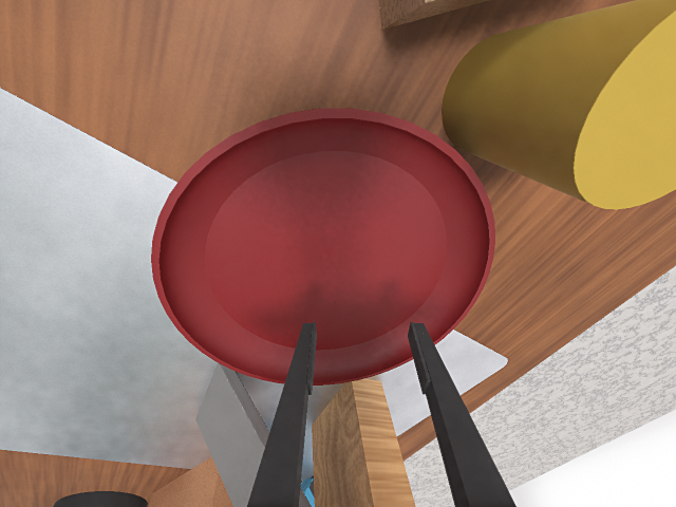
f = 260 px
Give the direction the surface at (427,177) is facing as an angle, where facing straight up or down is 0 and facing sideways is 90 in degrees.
27

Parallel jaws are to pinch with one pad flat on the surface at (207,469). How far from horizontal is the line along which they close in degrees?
0

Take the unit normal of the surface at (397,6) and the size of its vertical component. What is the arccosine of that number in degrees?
90

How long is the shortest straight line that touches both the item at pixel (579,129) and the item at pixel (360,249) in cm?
0.5

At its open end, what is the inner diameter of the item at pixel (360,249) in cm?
16.5

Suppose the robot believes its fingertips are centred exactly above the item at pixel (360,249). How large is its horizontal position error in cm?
0.9

